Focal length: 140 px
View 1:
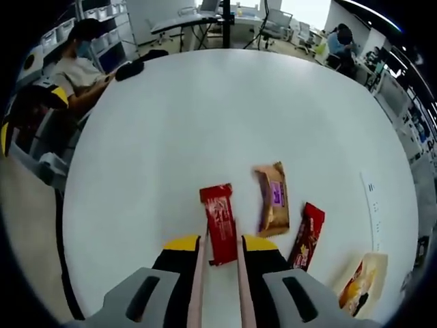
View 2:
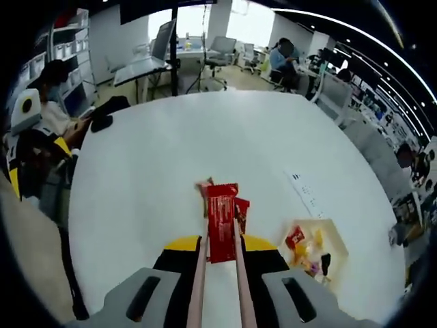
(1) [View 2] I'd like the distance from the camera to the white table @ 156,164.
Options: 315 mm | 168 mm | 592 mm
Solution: 315 mm
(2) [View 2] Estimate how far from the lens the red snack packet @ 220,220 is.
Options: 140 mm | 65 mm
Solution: 140 mm
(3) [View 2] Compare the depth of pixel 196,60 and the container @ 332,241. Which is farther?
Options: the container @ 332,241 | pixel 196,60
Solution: pixel 196,60
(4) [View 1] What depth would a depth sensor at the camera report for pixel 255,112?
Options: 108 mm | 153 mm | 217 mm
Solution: 217 mm
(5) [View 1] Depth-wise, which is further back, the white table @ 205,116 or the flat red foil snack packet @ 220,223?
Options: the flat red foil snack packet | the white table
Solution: the white table
